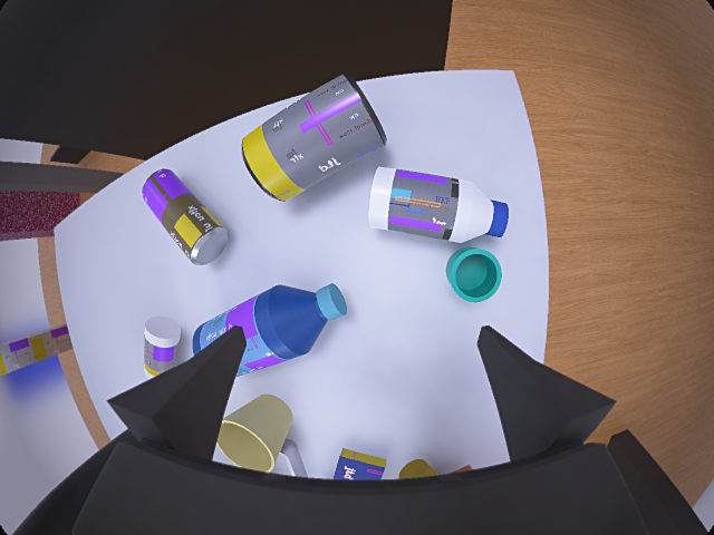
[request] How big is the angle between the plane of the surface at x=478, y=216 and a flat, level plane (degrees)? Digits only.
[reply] 33
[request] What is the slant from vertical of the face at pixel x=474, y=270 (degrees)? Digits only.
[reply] 90
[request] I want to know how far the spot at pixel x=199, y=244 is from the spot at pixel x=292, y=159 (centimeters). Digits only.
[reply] 13
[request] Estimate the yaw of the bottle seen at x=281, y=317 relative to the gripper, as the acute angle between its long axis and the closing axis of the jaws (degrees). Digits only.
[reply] 26
